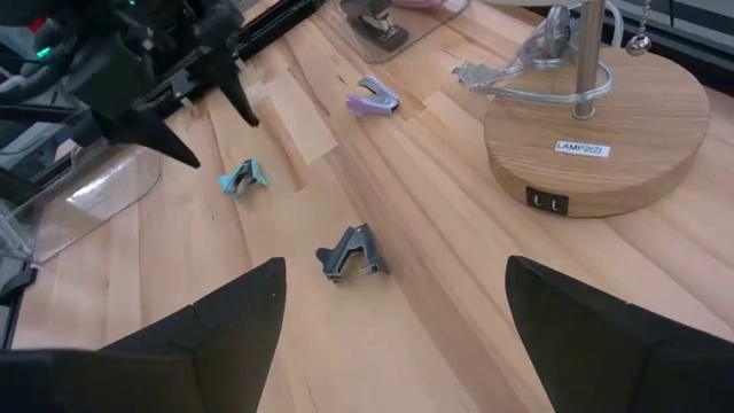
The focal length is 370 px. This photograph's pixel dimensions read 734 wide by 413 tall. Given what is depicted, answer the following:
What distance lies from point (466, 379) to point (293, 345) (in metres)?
0.138

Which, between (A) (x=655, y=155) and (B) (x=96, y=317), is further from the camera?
(B) (x=96, y=317)

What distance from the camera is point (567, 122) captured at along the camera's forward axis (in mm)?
270

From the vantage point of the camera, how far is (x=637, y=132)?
0.805 ft

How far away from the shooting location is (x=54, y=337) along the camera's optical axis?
1.405ft

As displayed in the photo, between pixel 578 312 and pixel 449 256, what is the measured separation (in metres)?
0.214

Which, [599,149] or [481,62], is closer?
[599,149]

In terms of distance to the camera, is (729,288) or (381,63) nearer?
(729,288)

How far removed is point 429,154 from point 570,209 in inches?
5.26

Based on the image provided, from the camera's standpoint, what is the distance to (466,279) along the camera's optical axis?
0.895 feet

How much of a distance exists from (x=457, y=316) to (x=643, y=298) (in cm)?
11.3

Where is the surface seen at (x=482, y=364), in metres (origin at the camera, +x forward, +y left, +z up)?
(0.239, -0.076, -0.100)

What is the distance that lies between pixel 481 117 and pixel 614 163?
0.433ft

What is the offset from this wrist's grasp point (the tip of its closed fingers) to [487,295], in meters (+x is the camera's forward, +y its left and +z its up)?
(0.152, -0.077, -0.042)

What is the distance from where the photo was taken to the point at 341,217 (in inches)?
13.85

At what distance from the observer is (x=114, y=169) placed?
593 mm

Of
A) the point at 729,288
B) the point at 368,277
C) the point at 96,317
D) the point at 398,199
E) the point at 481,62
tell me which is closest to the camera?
the point at 729,288

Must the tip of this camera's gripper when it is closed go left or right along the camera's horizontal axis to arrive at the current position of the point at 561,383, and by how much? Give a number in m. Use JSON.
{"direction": "right", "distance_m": 0.033}

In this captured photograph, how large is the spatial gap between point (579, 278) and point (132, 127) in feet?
1.245

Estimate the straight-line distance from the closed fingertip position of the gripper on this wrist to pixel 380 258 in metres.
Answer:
0.195

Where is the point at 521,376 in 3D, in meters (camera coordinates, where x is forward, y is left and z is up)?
(0.227, -0.097, -0.103)

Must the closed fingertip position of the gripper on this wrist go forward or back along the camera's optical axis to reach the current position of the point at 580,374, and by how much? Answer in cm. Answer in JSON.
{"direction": "back", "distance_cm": 3.4}

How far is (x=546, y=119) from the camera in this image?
0.913ft

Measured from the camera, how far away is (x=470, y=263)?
27.8 cm

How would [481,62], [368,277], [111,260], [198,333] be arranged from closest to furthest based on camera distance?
[198,333], [368,277], [481,62], [111,260]

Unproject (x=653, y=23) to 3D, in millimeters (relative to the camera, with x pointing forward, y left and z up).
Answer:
(304, -239, 153)

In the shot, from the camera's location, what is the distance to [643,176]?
0.229 m
